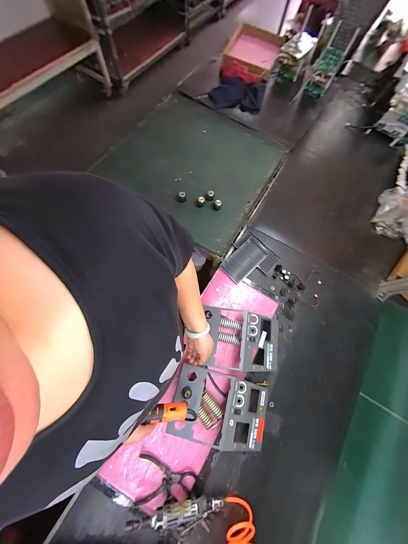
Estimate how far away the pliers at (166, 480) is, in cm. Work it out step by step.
Edges: (133, 505), (198, 475)
True size across the line of sight ≈ 22.0 cm
Apparent size = √((198 − 133)² + (505 − 475)²) = 72 px
Focal length ≈ 180 px
Depth = focal length × true size / apparent size = 180 × 22.0 / 72 = 55.0 cm
